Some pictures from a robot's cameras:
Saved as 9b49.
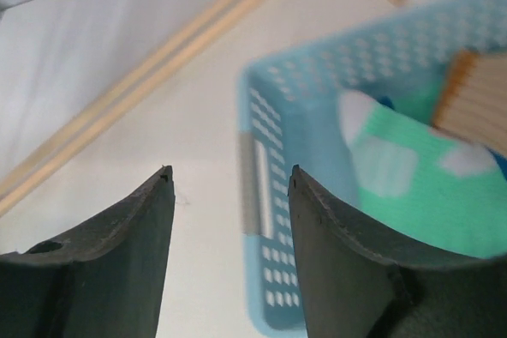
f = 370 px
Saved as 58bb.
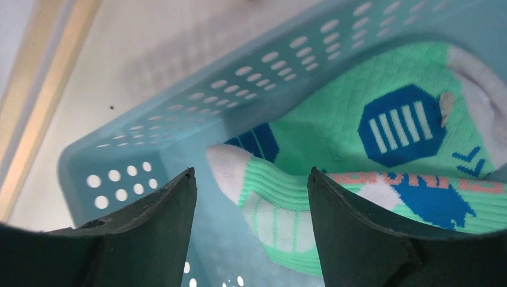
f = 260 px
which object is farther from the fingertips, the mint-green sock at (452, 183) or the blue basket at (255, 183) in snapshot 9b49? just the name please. the mint-green sock
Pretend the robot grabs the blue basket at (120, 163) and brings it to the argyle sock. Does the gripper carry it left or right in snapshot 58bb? right
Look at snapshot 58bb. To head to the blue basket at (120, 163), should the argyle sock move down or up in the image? down
